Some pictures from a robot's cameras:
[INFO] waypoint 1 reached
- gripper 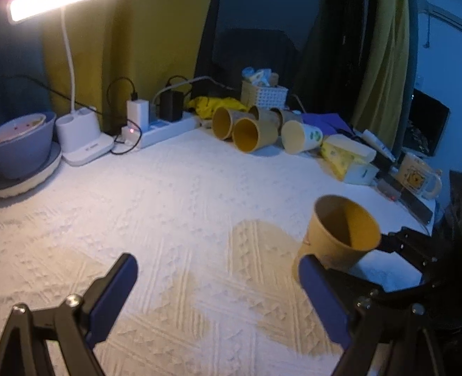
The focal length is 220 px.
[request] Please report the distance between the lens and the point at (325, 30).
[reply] I'd say 86.9 cm.
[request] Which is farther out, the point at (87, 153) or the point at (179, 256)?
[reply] The point at (87, 153) is farther.
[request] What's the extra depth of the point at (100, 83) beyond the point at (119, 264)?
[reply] It's 23.6 cm deeper.
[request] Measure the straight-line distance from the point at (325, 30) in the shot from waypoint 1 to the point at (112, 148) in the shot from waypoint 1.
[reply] 120.6 cm or so.
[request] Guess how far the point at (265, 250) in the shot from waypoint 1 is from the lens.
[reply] About 23.3 cm from the camera.
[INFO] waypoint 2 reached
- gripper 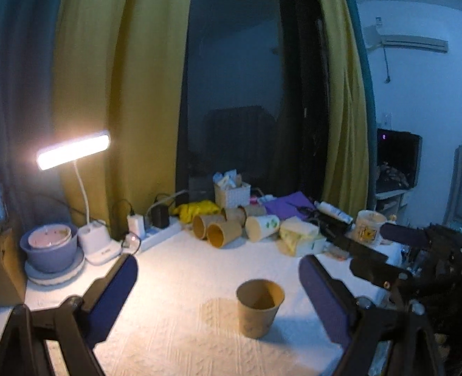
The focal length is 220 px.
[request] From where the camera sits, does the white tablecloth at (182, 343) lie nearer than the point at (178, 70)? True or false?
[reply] True
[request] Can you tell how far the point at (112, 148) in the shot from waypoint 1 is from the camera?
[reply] It's 36.8 cm away.
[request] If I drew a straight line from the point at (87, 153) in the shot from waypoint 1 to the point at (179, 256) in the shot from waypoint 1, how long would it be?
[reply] About 27.0 cm apart.
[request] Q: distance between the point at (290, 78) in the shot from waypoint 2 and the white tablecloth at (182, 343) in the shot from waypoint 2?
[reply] Roughly 137.6 cm in a straight line.
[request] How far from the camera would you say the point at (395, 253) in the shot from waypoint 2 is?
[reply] Around 46.4 cm.
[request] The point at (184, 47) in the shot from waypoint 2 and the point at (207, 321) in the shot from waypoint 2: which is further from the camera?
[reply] The point at (184, 47) in the shot from waypoint 2 is further.
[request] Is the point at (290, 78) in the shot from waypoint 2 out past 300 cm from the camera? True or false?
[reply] False
